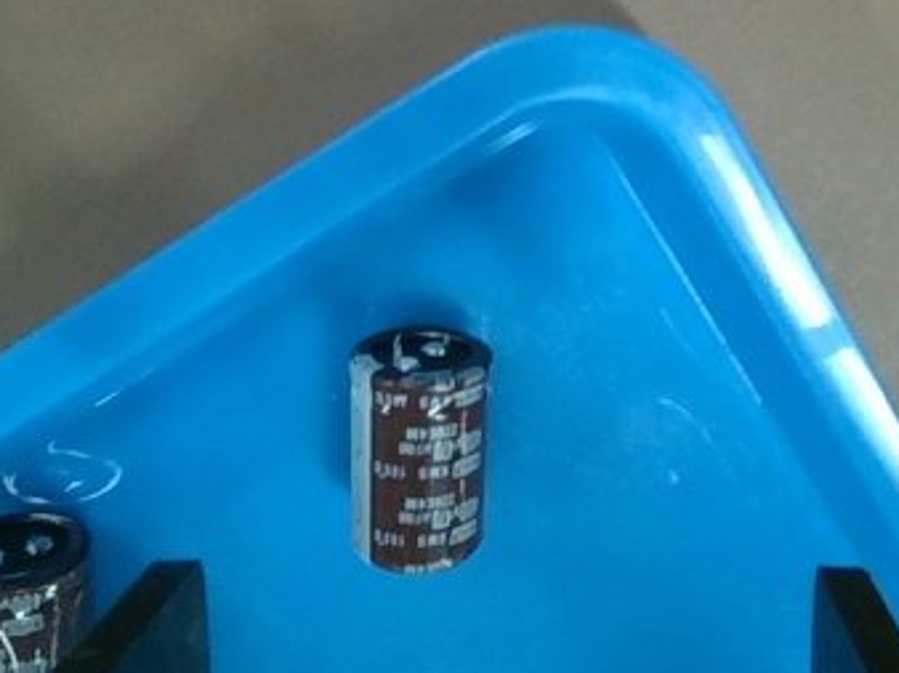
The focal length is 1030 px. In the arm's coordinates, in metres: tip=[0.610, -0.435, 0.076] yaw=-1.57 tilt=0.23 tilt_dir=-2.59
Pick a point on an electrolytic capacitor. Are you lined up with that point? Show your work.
Electrolytic capacitor: at (421, 379)
Going straight down, the gripper lands at: (492, 445)
Error right in the image ≈ -0.014 m
Error up in the image ≈ 0.019 m
Image right, in the arm's axes = (cos(yaw), sin(yaw)) = (cos(-1.57), sin(-1.57)) = (0.001, -1.000)
Image up, in the arm's axes = (-sin(yaw), cos(yaw)) = (1.000, 0.001)
Move = error right · image right + error up · image up = -0.014 · (0.001, -1.000) + 0.019 · (1.000, 0.001) = (0.019, 0.014) m
Goal = tip + move = (0.610, -0.435) + (0.019, 0.014) = (0.629, -0.421) m
Length of the move = √(0.019² + 0.014²) = 0.024 m
Lined up (within 0.02 m)? 0.024 ≥ 0.02, so no
